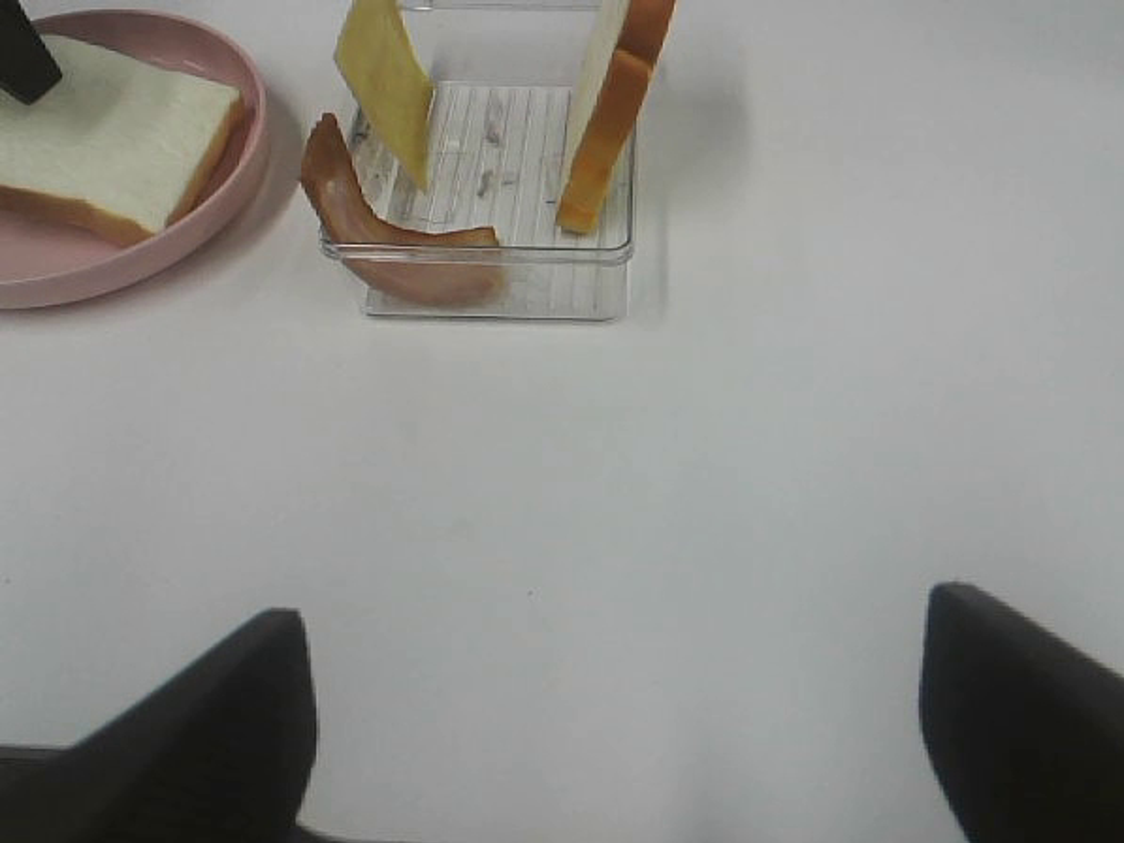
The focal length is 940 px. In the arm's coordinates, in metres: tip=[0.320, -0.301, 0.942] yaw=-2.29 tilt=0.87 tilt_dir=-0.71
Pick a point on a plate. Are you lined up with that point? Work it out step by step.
Plate: pixel (51, 264)
Where the gripper would land, going straight down: (593, 831)
Error right in the picture ~ -0.252 m
Error up in the picture ~ 0.250 m
Picture right, in the arm's axes = (cos(yaw), sin(yaw)) = (cos(-2.29), sin(-2.29)) = (-0.659, -0.752)
Picture up, in the arm's axes = (-sin(yaw), cos(yaw)) = (0.752, -0.659)
Move = error right * picture right + error up * picture up = -0.252 * (-0.659, -0.752) + 0.250 * (0.752, -0.659) = (0.354, 0.025) m
Goal = tip + move = (0.320, -0.301) + (0.354, 0.025) = (0.674, -0.276) m
Length of the move = sqrt(0.354**2 + 0.025**2) = 0.355 m
Lined up (within 0.02 m)? 0.355 >= 0.02, so no
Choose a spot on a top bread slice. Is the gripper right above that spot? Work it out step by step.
Top bread slice: pixel (115, 155)
Where the gripper would land, going straight down: (593, 831)
Error right in the picture ~ -0.229 m
Error up in the picture ~ 0.304 m
Picture right, in the arm's axes = (cos(yaw), sin(yaw)) = (cos(-2.29), sin(-2.29)) = (-0.659, -0.752)
Picture up, in the arm's axes = (-sin(yaw), cos(yaw)) = (0.752, -0.659)
Move = error right * picture right + error up * picture up = -0.229 * (-0.659, -0.752) + 0.304 * (0.752, -0.659) = (0.380, -0.028) m
Goal = tip + move = (0.320, -0.301) + (0.380, -0.028) = (0.700, -0.329) m
Length of the move = sqrt(0.380**2 + (-0.028)**2) = 0.381 m
Lined up (within 0.02 m)? 0.381 >= 0.02, so no
